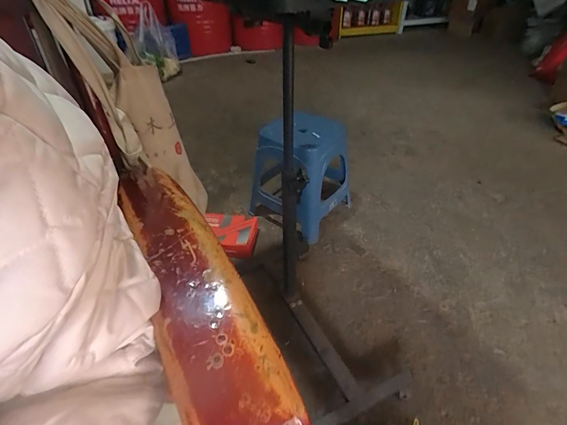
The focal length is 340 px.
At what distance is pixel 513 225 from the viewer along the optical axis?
1.221 metres

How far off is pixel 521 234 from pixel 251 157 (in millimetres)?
1065

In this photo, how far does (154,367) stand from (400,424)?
64.3 cm

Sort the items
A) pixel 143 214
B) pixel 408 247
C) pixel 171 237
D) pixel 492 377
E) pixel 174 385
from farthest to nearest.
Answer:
pixel 408 247
pixel 492 377
pixel 143 214
pixel 171 237
pixel 174 385

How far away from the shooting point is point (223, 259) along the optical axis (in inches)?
12.89

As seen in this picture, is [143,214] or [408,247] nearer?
[143,214]

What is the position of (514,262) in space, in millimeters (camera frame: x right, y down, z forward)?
(748, 163, 1094)

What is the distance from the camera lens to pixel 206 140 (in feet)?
5.836

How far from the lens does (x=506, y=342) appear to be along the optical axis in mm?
877

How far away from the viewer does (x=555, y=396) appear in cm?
76.5

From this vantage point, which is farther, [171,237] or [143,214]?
[143,214]

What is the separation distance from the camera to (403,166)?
1.562m

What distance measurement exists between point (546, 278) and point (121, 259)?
1237 millimetres

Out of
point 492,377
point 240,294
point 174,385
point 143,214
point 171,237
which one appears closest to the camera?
point 174,385

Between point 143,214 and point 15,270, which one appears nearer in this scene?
point 15,270

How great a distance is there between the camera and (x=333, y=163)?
1.173 m

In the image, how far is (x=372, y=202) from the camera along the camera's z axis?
53.06 inches

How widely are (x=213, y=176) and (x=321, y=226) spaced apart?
57.3 centimetres

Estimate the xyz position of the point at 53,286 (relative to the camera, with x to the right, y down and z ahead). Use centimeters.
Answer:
(-10.1, 3.2, 14.8)

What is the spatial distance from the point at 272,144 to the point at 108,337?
0.866 m

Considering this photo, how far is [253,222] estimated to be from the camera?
46.68 inches

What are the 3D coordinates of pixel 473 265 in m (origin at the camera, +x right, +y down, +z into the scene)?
(0.609, 0.170, 1.079)

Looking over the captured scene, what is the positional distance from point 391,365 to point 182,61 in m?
2.356
